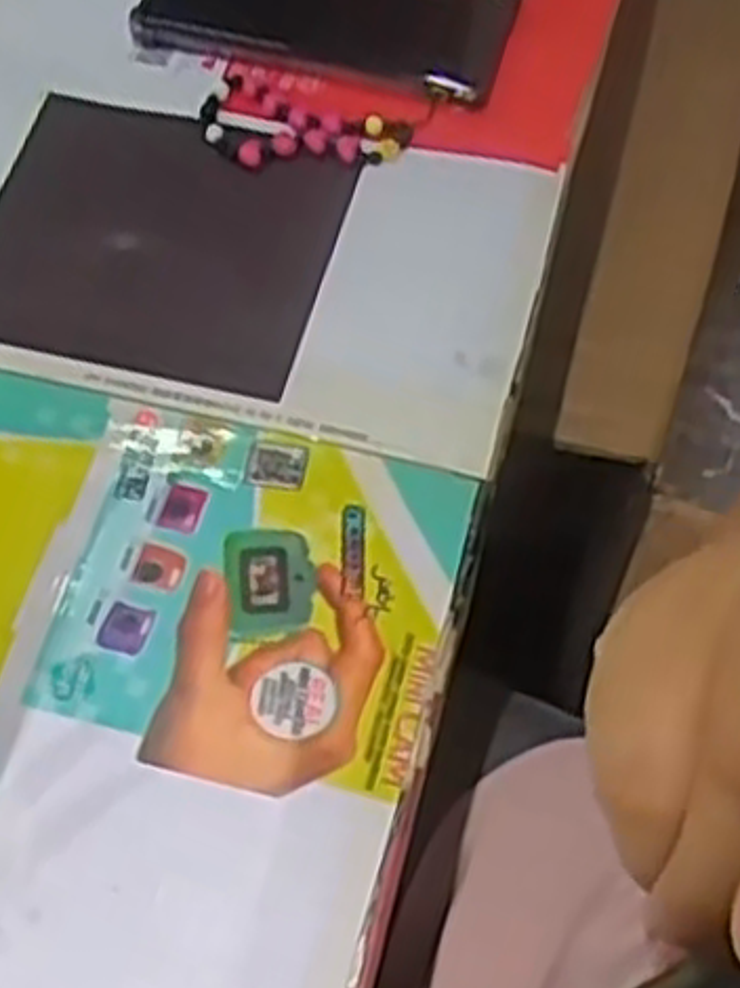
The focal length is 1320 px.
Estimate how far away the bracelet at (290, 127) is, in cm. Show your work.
Opposite edges: (206, 96), (393, 161)
Actual size ≈ 8.6 cm
Size in pixels = sqrt((393 - 206)^2 + (161 - 96)^2) = 198 px
Distance = focal length * actual size / size in pixels = 1320 * 8.6 / 198 = 57.3 cm
